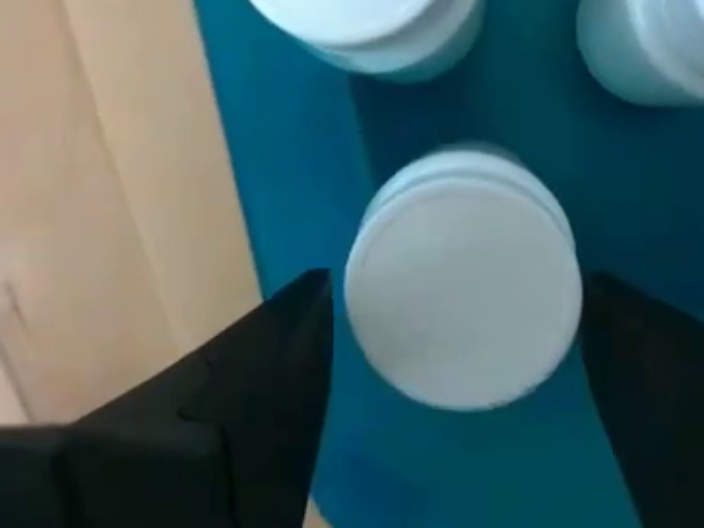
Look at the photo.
estimated depth of the white bottle cap @ (462,276) - 9.1 cm.
the white bottle cap @ (462,276) grip opening - 3.4 cm.
